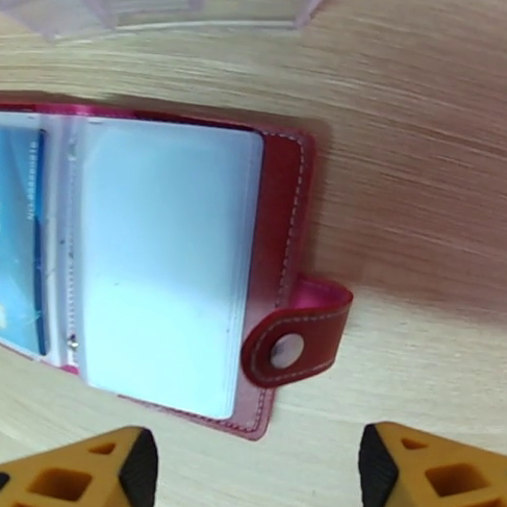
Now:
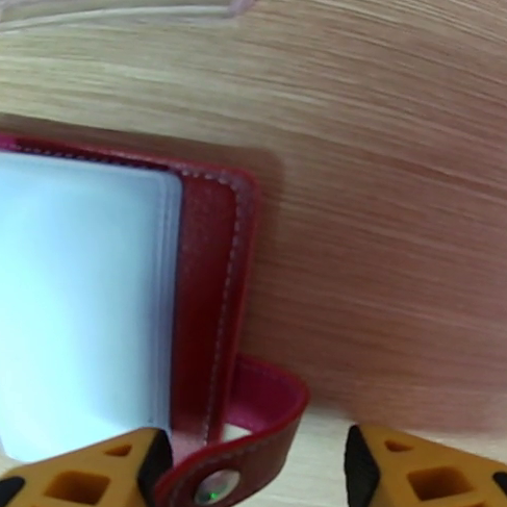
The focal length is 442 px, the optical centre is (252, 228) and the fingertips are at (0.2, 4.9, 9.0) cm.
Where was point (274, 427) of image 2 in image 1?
[330, 307]
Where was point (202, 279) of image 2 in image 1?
[274, 207]
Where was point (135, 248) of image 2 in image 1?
[228, 184]
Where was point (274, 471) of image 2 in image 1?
[330, 354]
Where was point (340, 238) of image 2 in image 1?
[372, 181]
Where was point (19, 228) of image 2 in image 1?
[133, 176]
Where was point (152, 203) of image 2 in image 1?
[241, 154]
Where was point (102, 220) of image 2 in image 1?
[204, 165]
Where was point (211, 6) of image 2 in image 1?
[281, 21]
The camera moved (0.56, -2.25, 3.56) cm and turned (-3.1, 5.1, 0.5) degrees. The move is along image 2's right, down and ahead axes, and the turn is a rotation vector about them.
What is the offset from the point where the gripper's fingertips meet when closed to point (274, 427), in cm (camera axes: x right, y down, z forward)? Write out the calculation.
In image 1: (330, 307)
Lens distortion: too large to triangulate
Depth by eye ≈ 7.5 cm
Right of the camera ≈ 0.4 cm
Down from the camera ≈ 3.6 cm
From the fingertips = (right, down, depth) - fingertips = (0.4, 3.6, 7.5) - (0.2, 4.9, 9.0) = (0.2, -1.3, -1.5) cm
Would closing now pinch that exact spot? maybe
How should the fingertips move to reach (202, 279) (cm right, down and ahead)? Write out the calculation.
In image 1: (274, 207)
Lens distortion: small
Corrected for the turn = (274, 207) rotated by (3.1, -5.1, -0.5) degrees = (234, 183)
Parallax in y = 183 - 279 = -96 px
Pixels from centre = 183 - 228 = -45 px
Depth = (focal length * move down - pixels from centre * move ahead) / parallax = (442 * (-2.25) - (-45) * 3.56) / (-96) = (-994.5 - (-160.2)) / (-96) = -834.3 / (-96) = 8.7 cm
Right of the camera = (x - centre x) * depth / focal length = (202 - 252) * 8.7 / 442 = -1.0 cm
Down from the camera = (y - centre y) * depth / focal length = (279 - 228) * 8.7 / 442 = 1.0 cm
From the fingertips = (right, down, depth) - fingertips = (-1.0, 1.0, 8.7) - (0.2, 4.9, 9.0) = (-1.2, -3.9, -0.3) cm
Would closing now pinch that exact spot? no
